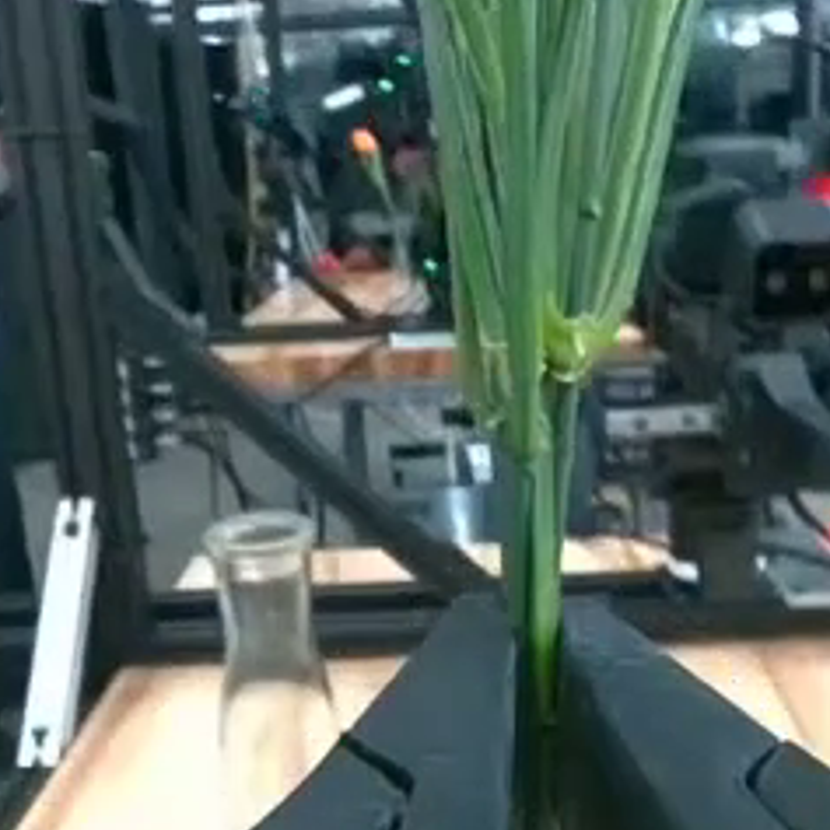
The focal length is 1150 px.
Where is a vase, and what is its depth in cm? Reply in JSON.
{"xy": [278, 723], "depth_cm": 47.8}
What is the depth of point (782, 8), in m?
3.96
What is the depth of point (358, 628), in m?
0.67
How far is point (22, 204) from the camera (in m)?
0.60
